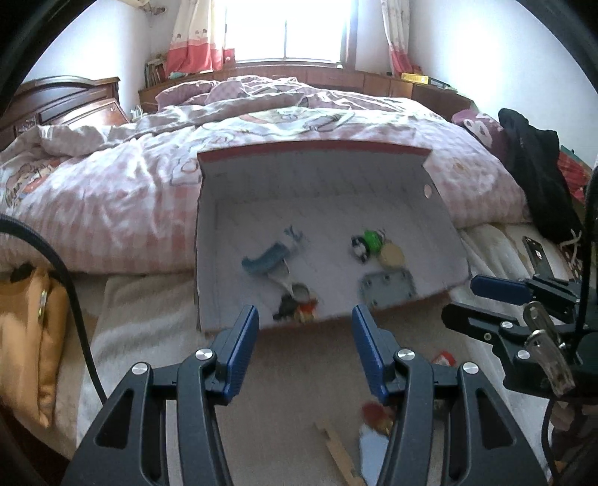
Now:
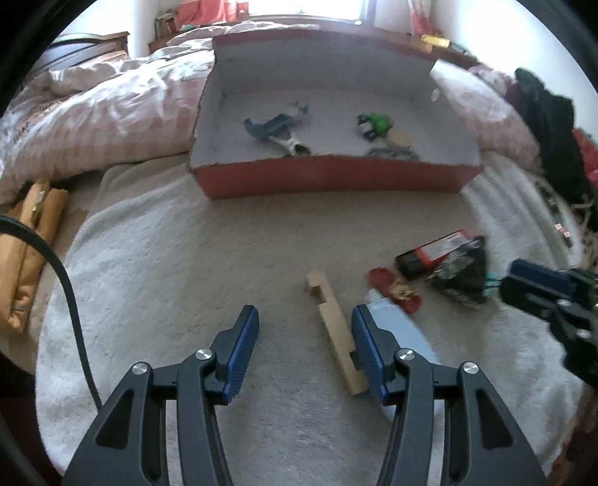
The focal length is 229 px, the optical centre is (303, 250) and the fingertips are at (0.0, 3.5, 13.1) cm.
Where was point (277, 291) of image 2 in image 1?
[292, 432]
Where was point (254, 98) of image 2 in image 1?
[248, 213]
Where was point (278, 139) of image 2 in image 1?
[276, 277]
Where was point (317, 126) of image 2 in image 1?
[313, 251]
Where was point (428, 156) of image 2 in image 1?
[420, 272]
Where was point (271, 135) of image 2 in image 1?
[269, 273]
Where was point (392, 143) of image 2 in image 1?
[386, 264]
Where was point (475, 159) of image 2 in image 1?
[465, 269]
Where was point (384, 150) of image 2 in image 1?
[377, 273]
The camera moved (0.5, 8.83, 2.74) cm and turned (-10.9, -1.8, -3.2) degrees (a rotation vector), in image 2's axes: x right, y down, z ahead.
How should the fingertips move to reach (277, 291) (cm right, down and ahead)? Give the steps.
Same point in image 1: (292, 432)
Lens distortion: too large to triangulate
Depth ≈ 14.1 cm
Right of the camera = (x − centre x) × depth / focal length = (277 − 303) × 14.1 / 229 = -1.6 cm
Down from the camera = (y − centre y) × depth / focal length = (291 − 250) × 14.1 / 229 = 2.5 cm
From the fingertips = (right, down, depth) − fingertips = (-1.6, 2.5, 14.1) − (0.0, 3.5, 13.1) = (-1.6, -1.0, 1.0) cm
If I closed now, would that point be between the fingertips? maybe
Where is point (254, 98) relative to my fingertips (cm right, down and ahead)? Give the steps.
Same point in image 1: (248, 213)
Lens distortion: too large to triangulate
Depth ≈ 23.1 cm
Right of the camera ≈ -6.0 cm
Down from the camera ≈ -18.6 cm
From the fingertips = (right, down, depth) − fingertips = (-6.0, -18.6, 23.1) − (0.0, 3.5, 13.1) = (-6.0, -22.1, 10.0) cm
If I closed now, would that point be between the fingertips? no
